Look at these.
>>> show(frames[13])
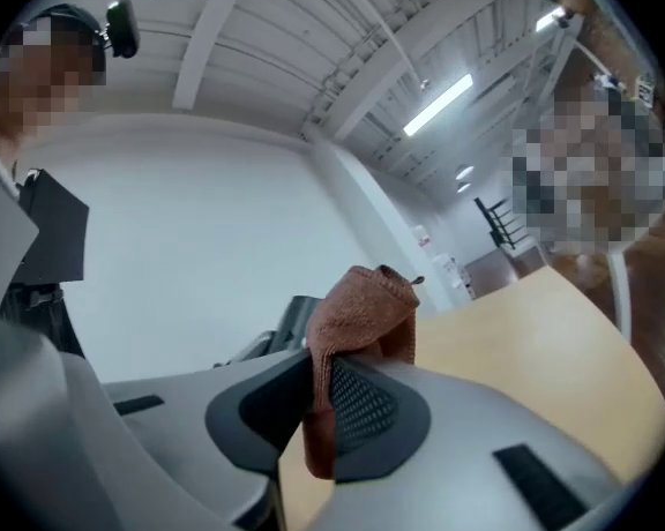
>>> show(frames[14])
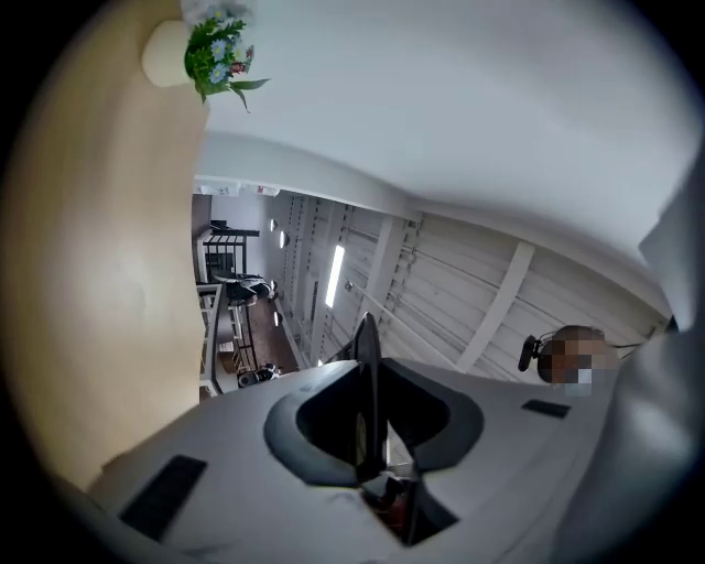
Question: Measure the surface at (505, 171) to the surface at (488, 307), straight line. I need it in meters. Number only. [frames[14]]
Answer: 1.56

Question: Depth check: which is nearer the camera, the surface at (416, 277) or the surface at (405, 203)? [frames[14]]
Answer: surface at (405, 203)

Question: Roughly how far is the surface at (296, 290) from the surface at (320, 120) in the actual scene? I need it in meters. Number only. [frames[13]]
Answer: 2.14

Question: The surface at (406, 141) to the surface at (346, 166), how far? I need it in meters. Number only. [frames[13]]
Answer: 2.35

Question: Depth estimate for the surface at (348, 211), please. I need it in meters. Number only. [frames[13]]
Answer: 1.61

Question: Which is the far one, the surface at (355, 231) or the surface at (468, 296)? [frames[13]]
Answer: surface at (468, 296)

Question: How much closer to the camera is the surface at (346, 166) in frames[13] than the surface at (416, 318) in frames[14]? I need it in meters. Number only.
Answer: 0.79

